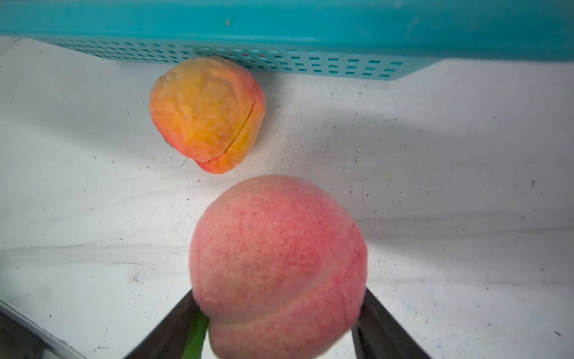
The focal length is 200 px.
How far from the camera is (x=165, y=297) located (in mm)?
196

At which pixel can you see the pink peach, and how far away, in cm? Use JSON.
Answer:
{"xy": [277, 264], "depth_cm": 6.8}

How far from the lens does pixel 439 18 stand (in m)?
0.051

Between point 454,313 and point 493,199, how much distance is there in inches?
3.05

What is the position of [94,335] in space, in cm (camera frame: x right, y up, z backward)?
(-20.2, -15.9, -21.9)

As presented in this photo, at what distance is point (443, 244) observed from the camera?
14.0 centimetres

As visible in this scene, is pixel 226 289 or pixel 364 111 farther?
pixel 364 111

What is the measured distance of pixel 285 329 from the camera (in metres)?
0.067

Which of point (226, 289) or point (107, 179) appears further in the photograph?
point (107, 179)

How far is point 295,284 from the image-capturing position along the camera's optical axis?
0.223 ft

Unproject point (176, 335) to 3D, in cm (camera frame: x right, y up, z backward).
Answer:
(-3.4, -4.8, -6.7)

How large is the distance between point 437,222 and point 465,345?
8.0 cm

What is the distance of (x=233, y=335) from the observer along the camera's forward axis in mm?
69

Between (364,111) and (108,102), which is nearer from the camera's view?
(364,111)

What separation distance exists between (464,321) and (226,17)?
8.41 inches

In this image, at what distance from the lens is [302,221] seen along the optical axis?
73 mm

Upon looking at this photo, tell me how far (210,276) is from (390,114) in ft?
0.494

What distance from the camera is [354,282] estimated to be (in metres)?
0.072
